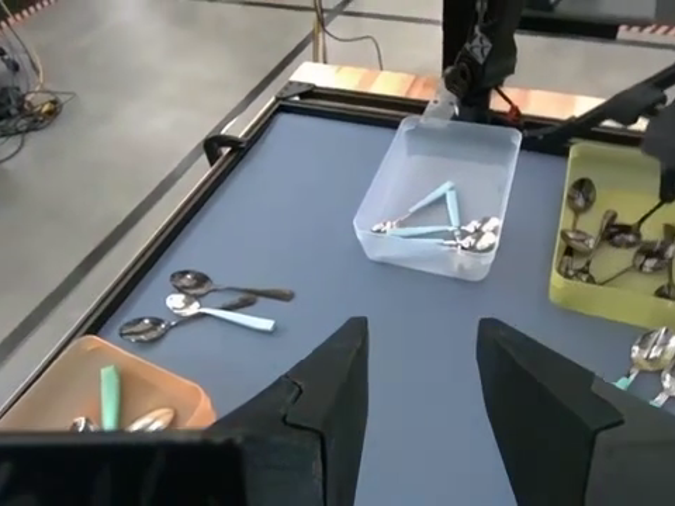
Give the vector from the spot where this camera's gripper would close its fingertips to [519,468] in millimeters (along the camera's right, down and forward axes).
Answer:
(12, 19, -29)

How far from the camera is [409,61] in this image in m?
2.60

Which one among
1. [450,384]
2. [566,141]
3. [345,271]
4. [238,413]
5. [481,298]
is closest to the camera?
[238,413]

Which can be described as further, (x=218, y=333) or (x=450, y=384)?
(x=218, y=333)

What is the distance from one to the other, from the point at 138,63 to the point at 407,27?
1.68 meters

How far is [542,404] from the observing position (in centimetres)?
6.9

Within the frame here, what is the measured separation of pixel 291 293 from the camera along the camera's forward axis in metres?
0.62

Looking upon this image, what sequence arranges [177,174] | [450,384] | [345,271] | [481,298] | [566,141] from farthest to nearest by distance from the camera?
[177,174]
[566,141]
[345,271]
[481,298]
[450,384]

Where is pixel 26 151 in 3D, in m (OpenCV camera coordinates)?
(-1.581, -0.520, 2.481)

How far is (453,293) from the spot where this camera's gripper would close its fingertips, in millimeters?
487

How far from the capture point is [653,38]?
2.47m

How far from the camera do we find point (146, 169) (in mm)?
2258

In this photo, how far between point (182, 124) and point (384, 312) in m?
2.19

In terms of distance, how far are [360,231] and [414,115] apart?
0.850 ft

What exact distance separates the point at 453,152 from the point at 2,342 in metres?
1.78

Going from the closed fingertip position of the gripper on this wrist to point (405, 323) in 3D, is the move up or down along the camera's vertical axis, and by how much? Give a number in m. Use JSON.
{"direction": "down", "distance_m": 0.068}

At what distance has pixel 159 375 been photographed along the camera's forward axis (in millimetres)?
518

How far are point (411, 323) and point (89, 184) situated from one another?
213.1 cm

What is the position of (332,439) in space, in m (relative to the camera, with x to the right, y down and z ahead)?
(-0.001, 0.026, 0.063)

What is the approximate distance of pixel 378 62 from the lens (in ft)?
8.62

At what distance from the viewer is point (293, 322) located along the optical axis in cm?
59.0

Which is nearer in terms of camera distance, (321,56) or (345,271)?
(345,271)

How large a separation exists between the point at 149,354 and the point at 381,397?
29.9cm

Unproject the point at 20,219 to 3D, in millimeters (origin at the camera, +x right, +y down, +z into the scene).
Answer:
(-1399, -146, 2155)

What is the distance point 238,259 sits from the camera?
2.201 ft

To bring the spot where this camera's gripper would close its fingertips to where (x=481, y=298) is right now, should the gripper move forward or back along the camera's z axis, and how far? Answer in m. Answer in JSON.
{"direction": "forward", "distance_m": 0.456}

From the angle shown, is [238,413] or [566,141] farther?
[566,141]
